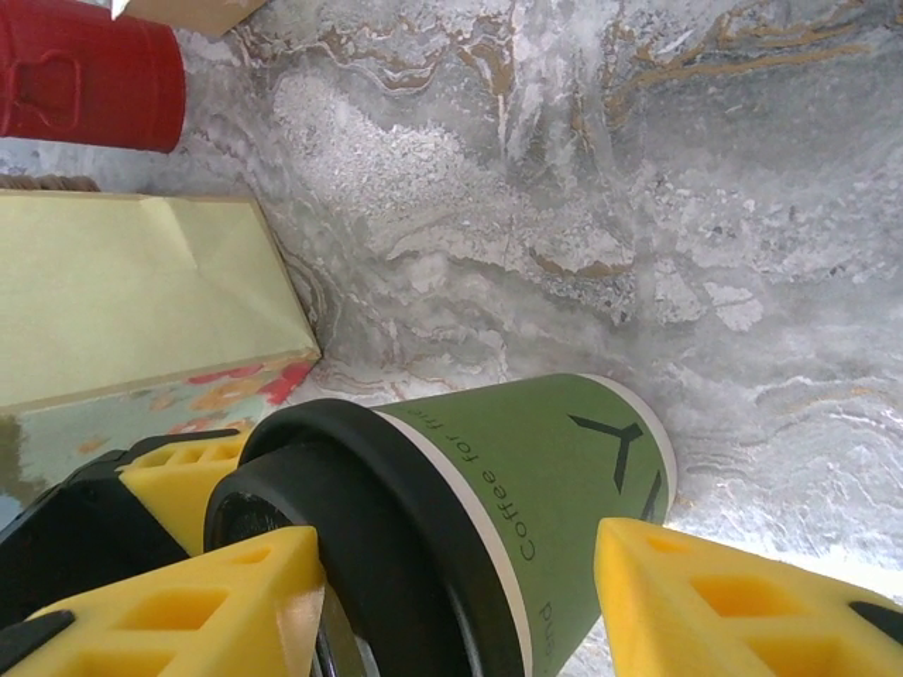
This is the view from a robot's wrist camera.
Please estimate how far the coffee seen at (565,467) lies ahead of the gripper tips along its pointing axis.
3.3 centimetres
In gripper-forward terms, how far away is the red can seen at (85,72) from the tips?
30.1 centimetres
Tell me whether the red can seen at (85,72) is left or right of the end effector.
left
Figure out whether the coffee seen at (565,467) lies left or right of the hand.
right
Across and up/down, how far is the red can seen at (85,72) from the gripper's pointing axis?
left by 22.4 centimetres and up by 7.7 centimetres
